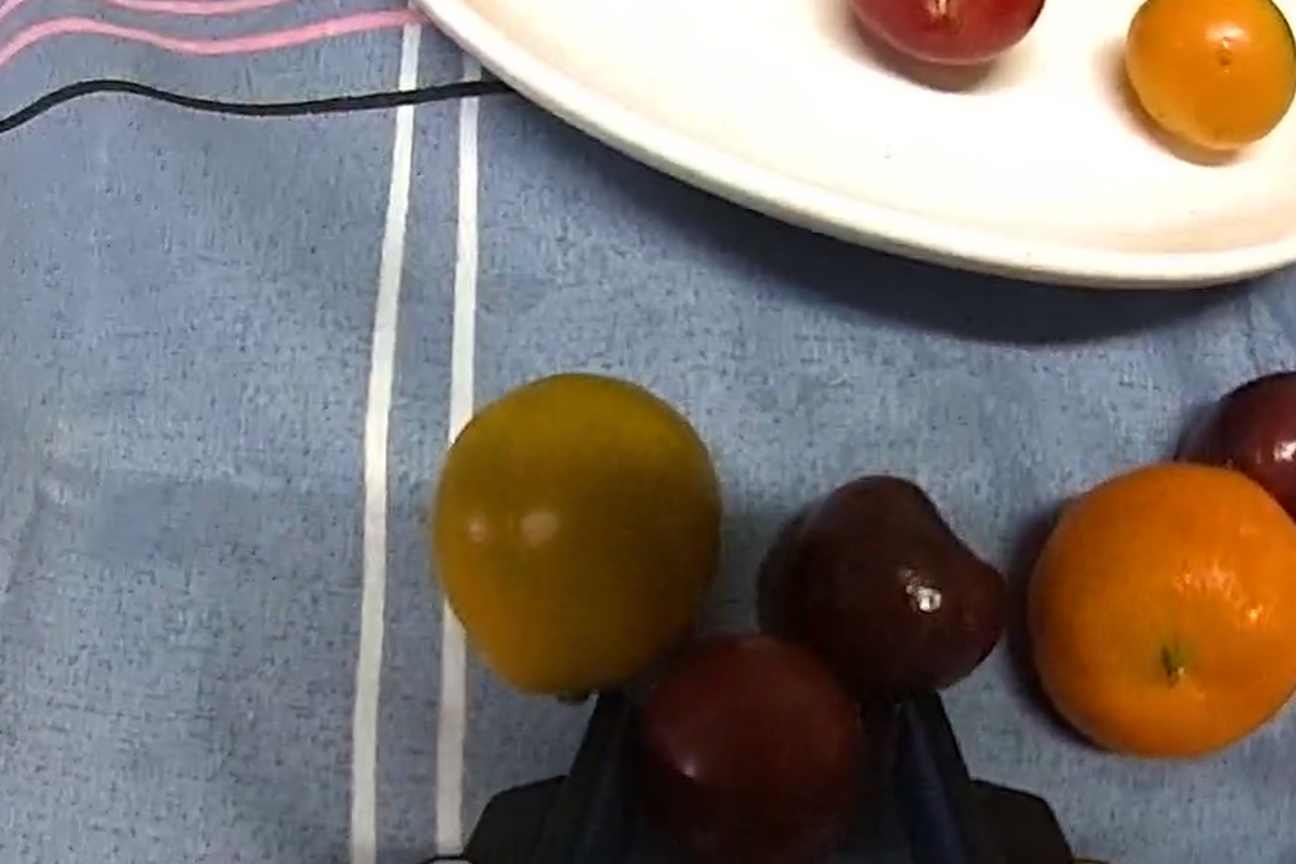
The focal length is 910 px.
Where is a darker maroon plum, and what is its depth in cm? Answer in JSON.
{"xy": [891, 589], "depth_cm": 11.8}
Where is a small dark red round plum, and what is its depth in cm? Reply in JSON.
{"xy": [751, 758], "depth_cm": 10.3}
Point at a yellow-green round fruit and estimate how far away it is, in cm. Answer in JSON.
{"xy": [575, 552], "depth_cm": 10.3}
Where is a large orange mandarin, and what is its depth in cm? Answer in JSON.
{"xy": [1178, 633], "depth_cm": 10.9}
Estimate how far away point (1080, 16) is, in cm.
17.9
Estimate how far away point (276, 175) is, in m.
0.142
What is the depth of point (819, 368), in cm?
14.8
